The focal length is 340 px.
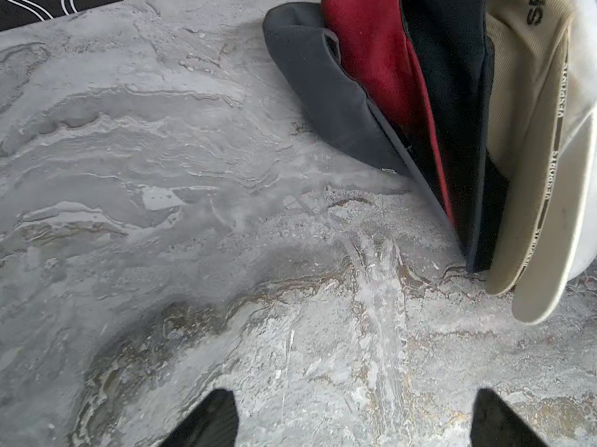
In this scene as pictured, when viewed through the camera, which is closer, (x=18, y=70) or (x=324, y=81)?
(x=324, y=81)

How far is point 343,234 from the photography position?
11.16 inches

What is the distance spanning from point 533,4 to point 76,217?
34.2cm

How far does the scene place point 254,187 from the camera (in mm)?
302

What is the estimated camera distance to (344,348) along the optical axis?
0.838ft

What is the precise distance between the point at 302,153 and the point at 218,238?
0.10 m

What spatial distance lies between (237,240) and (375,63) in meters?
0.17

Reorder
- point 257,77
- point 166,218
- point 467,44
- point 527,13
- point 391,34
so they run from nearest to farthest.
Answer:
point 527,13, point 467,44, point 391,34, point 166,218, point 257,77

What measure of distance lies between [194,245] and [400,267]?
16.8 cm

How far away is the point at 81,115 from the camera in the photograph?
334 millimetres

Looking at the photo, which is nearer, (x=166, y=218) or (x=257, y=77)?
(x=166, y=218)

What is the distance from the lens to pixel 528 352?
0.796ft

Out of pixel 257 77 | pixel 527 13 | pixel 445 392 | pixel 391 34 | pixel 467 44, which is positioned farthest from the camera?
pixel 257 77

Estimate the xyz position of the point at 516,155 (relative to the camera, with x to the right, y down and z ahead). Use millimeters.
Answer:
(125, -37, 176)

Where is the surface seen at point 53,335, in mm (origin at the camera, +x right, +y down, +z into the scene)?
(-171, 75, 274)

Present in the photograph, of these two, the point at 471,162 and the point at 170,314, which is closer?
the point at 471,162

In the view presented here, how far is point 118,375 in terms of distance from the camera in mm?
262

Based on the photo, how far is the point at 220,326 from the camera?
0.877 ft

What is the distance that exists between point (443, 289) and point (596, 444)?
0.15 meters

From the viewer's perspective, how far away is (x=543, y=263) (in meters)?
0.17

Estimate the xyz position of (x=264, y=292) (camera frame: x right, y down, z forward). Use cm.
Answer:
(-2.5, 5.0, 27.3)

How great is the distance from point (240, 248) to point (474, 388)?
0.684ft

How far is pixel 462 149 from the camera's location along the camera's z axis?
195mm
